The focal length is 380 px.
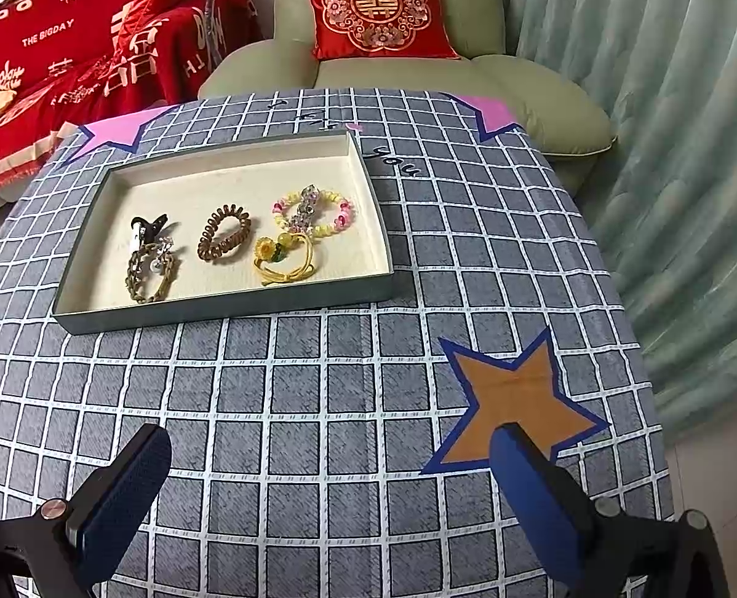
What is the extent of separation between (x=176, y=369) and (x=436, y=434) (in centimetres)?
19.9

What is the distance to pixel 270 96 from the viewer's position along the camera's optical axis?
51.5 cm

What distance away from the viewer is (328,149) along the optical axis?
408mm

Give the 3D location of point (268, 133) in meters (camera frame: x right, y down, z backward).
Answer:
(-0.124, -0.216, -0.446)

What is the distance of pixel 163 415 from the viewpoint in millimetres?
237

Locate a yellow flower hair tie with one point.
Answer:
(284, 263)

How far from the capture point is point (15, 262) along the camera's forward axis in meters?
0.31

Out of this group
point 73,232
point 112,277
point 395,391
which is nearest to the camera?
point 395,391

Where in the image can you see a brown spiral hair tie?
(224, 237)

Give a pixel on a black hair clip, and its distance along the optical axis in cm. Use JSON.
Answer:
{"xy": [147, 227], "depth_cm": 31.5}

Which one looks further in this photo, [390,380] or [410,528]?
[390,380]

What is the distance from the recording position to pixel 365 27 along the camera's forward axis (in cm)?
85.6

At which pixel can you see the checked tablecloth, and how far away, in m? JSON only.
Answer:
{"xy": [315, 393], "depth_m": 0.260}

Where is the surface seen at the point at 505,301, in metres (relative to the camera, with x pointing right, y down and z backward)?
(0.122, 0.001, -0.320)

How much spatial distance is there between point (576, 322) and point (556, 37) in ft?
3.60

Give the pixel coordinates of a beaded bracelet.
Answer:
(315,209)

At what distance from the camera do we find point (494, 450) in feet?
0.32

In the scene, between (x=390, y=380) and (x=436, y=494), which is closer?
(x=436, y=494)

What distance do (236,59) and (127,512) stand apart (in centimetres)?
96.4

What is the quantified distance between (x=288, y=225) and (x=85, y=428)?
0.25 m

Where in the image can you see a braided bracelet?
[152,276]

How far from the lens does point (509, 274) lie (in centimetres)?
33.8

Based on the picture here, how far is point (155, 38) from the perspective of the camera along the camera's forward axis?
66.4 cm
